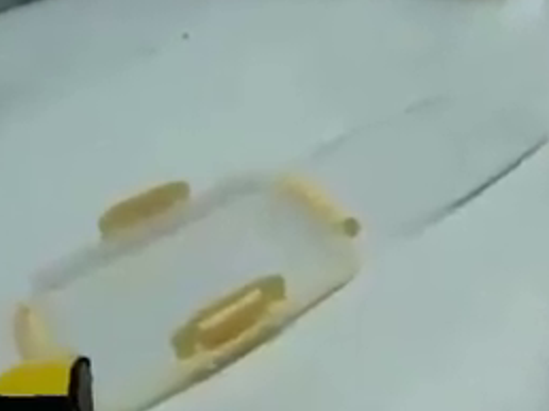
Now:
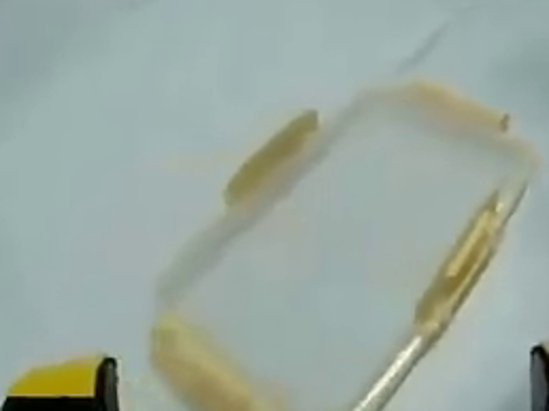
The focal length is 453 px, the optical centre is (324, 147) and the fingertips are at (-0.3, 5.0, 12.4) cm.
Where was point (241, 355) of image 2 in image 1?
[68, 340]
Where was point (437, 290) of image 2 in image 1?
[190, 334]
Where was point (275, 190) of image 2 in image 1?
[152, 233]
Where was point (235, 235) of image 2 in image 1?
[107, 259]
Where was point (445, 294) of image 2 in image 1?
[206, 343]
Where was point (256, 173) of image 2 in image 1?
[125, 217]
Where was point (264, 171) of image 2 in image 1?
[134, 219]
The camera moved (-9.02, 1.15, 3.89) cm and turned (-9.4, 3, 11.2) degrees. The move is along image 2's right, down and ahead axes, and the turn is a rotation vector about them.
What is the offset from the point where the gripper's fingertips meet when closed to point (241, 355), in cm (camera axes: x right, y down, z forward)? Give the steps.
In image 1: (68, 340)
Lens distortion: too large to triangulate
Depth: about 16.3 cm
Right of the camera: about -3.3 cm
Down from the camera: about 8.2 cm
From the fingertips = (right, down, depth) - fingertips = (-3.3, 8.2, 16.3) - (-0.3, 5.0, 12.4) = (-3.0, 3.2, 3.9) cm
Between the fingers? no
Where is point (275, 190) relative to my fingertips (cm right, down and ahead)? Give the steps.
In image 1: (152, 233)
Lens distortion: too large to triangulate
Depth: about 22.4 cm
Right of the camera = (x - centre x) * depth / focal length = (275 - 324) * 22.4 / 453 = -2.4 cm
Down from the camera = (y - centre y) * depth / focal length = (190 - 147) * 22.4 / 453 = 2.1 cm
From the fingertips = (right, down, depth) - fingertips = (-2.4, 2.1, 22.4) - (-0.3, 5.0, 12.4) = (-2.1, -2.9, 10.0) cm
Between the fingers? no
